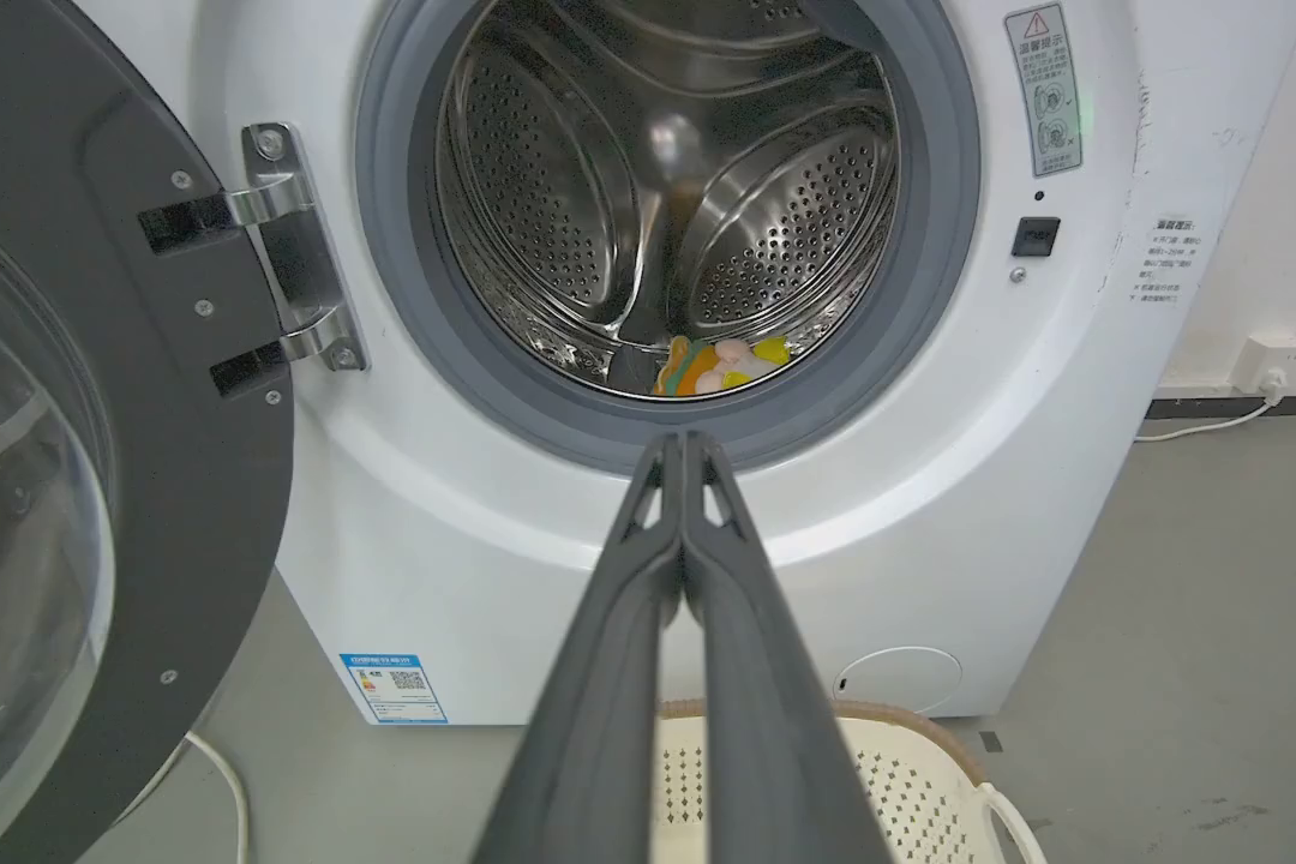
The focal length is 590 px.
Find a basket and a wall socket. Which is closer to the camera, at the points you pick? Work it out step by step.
Basket: pixel (934, 799), depth: about 42.9 cm
Wall socket: pixel (1275, 349), depth: about 92.0 cm
Compare the depths: 42.9 < 92.0
Closer to the camera: basket
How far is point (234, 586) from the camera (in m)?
0.32
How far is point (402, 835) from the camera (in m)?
0.51
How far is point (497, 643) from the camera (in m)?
0.49
